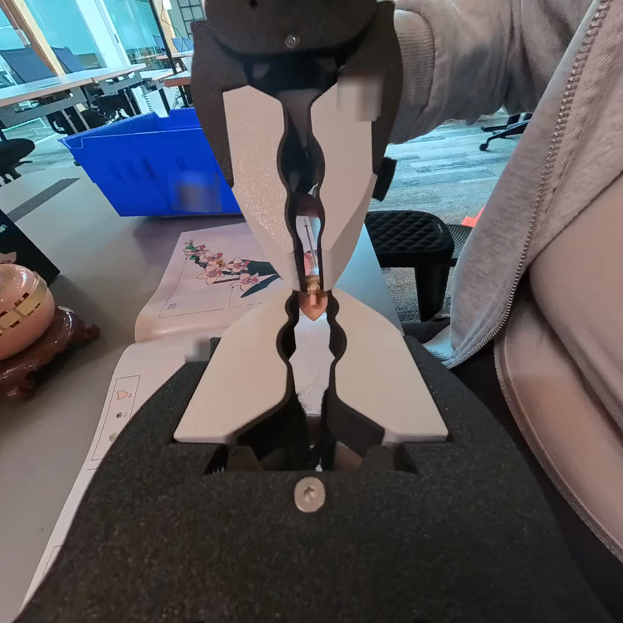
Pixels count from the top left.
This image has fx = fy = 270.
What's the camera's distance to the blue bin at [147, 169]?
0.332 m
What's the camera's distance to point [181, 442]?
0.063 m
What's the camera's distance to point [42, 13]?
3.599 m
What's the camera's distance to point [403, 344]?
0.090 m
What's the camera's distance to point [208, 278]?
0.289 m
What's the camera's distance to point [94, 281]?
0.305 m
